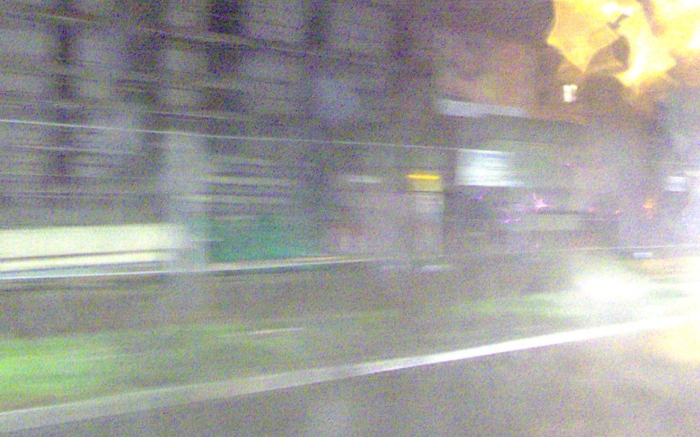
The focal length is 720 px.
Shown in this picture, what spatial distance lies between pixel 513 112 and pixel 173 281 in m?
10.1

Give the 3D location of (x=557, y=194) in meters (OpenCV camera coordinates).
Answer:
(4.84, -0.57, 18.08)

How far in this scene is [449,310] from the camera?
858cm

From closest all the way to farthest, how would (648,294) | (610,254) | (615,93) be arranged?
1. (648,294)
2. (610,254)
3. (615,93)

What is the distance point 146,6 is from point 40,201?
755cm

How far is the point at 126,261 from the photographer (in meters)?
9.09

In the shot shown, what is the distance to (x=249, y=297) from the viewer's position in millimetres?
8427

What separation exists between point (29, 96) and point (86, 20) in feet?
8.04

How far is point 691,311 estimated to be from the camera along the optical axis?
9972mm

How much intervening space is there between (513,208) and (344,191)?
5.80 metres

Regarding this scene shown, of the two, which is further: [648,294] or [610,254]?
[610,254]

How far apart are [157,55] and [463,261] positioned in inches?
443

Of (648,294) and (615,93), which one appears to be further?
(615,93)

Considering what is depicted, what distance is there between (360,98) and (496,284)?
1451cm

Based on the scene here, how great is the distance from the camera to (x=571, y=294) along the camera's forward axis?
9.80 meters

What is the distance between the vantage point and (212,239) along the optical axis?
13.2m

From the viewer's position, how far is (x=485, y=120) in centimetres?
1627

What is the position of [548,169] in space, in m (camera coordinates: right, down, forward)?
(4.58, -1.14, 17.78)

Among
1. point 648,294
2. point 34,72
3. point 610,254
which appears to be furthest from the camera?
point 34,72

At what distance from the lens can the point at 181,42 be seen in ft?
63.8

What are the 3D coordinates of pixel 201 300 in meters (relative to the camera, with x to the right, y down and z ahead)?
(-1.69, 0.89, 8.08)

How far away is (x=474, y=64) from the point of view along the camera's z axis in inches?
724

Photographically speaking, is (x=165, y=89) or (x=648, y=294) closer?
(x=648, y=294)
